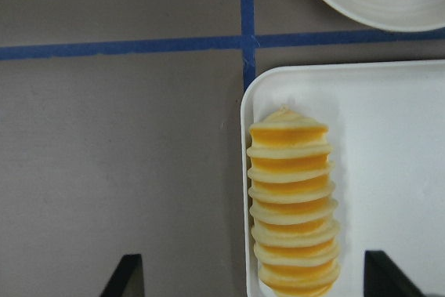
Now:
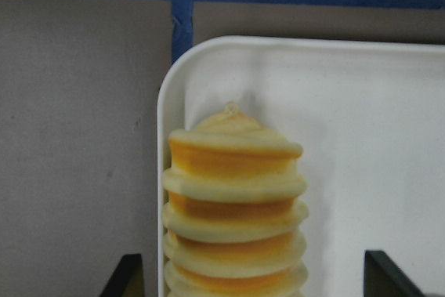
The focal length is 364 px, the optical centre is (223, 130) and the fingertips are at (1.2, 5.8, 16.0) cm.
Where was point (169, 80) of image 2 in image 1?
[247, 96]
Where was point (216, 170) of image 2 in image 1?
[283, 141]
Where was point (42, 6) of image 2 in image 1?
[164, 59]
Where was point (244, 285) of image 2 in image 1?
[304, 207]
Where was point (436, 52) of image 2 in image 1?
[396, 65]
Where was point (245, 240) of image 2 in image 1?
[303, 179]
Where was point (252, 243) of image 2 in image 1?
[307, 181]
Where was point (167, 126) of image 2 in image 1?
[246, 122]
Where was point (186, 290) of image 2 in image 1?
[269, 216]
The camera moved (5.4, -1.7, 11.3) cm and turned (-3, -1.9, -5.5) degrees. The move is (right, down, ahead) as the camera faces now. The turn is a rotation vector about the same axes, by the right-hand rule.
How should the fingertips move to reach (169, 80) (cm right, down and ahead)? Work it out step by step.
Same point in image 1: (247, 96)
Lens distortion: small
Corrected for the turn = (247, 96) rotated by (3, 1.9, 5.5) degrees = (263, 80)
Shift in x = 263 − 169 = 94 px
Pixels from centre = 263 − 223 = 40 px
Depth = (focal length × move right − pixels from centre × move ahead) ÷ shift = (364 × 5.4 − 40 × 11.3) ÷ 94 = (1965.6 − 452) ÷ 94 = 1513.6 ÷ 94 = 16.1 cm
Right of the camera = (x − centre x) × depth ÷ focal length = (169 − 223) × 16.1 ÷ 364 = -2.4 cm
Down from the camera = (y − centre y) × depth ÷ focal length = (80 − 130) × 16.1 ÷ 364 = -2.2 cm
Offset = (right, down, depth) − fingertips = (-2.4, -2.2, 16.1) − (1.2, 5.8, 16.0) = (-3.6, -8.0, 0.1) cm
Would the fingertips close on that exact spot? no
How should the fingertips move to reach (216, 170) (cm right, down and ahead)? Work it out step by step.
Same point in image 1: (283, 141)
Lens distortion: small
Corrected for the turn = (283, 141) rotated by (3, 1.9, 5.5) degrees = (295, 128)
Shift in x = 295 − 216 = 79 px
Pixels from centre = 295 − 223 = 72 px
Depth = (focal length × move right − pixels from centre × move ahead) ÷ shift = (364 × 5.4 − 72 × 11.3) ÷ 79 = (1965.6 − 813.6) ÷ 79 = 1152 ÷ 79 = 14.6 cm
Right of the camera = (x − centre x) × depth ÷ focal length = (216 − 223) × 14.6 ÷ 364 = -0.3 cm
Down from the camera = (y − centre y) × depth ÷ focal length = (170 − 130) × 14.6 ÷ 364 = 1.6 cm
Offset = (right, down, depth) − fingertips = (-0.3, 1.6, 14.6) − (1.2, 5.8, 16.0) = (-1.5, -4.2, -1.4) cm
Would the fingertips close on that exact spot? no
